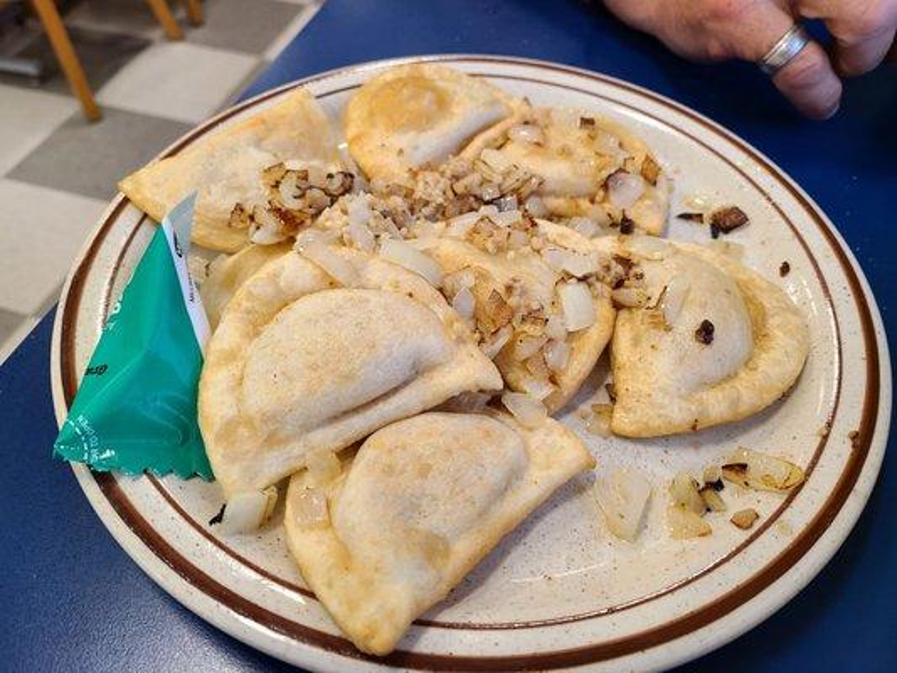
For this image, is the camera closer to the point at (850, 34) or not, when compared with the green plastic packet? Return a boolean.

False

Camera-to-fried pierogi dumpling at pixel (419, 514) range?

Approx. 36.1 centimetres.

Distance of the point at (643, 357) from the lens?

Approx. 41.1 centimetres.

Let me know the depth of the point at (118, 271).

Approx. 43.4 centimetres.

